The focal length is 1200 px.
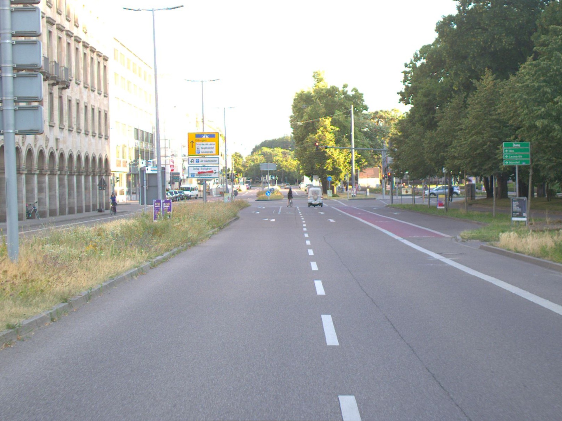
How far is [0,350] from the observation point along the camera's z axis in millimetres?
11059

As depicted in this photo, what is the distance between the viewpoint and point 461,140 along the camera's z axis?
7129 centimetres

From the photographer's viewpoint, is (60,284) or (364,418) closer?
(364,418)

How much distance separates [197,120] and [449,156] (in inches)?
670

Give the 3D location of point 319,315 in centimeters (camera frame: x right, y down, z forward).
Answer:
(49, 133, 1527)

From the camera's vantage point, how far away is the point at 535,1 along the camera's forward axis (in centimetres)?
7205

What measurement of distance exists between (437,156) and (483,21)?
9.34 meters

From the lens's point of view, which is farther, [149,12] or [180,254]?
[149,12]

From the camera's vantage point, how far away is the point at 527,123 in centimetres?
5233

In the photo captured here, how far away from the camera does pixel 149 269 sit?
72.5ft

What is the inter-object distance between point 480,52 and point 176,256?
49275 mm

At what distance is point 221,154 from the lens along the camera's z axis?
76181mm

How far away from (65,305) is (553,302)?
712 cm

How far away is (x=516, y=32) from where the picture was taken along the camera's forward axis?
71.5 m

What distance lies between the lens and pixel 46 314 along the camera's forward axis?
1365 cm

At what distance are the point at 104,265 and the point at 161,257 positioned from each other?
3.79m

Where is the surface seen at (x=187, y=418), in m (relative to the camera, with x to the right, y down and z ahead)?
(-0.64, 1.42, 8.27)

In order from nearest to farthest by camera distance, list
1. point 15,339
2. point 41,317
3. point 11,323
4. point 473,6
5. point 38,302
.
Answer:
point 15,339 → point 11,323 → point 41,317 → point 38,302 → point 473,6

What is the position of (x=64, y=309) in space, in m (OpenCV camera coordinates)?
(-2.62, 1.20, 14.53)

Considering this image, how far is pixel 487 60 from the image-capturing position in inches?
2860

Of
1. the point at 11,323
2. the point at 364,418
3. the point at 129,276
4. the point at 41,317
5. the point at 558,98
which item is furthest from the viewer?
the point at 558,98

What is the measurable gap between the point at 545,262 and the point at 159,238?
8.67 metres

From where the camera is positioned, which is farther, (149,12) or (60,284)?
(149,12)
